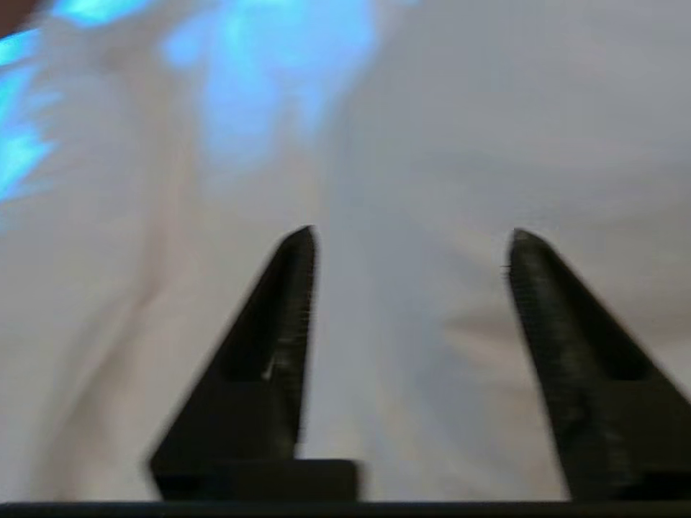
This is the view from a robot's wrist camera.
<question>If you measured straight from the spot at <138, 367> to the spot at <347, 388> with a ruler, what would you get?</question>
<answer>23.5 cm</answer>
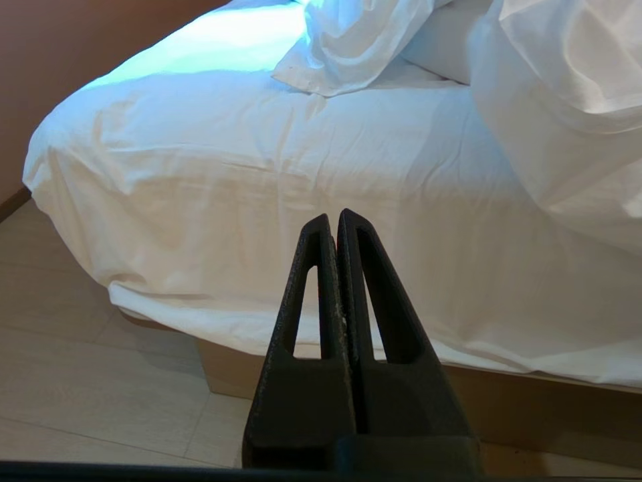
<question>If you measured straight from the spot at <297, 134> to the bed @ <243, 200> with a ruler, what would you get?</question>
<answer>9.5 cm</answer>
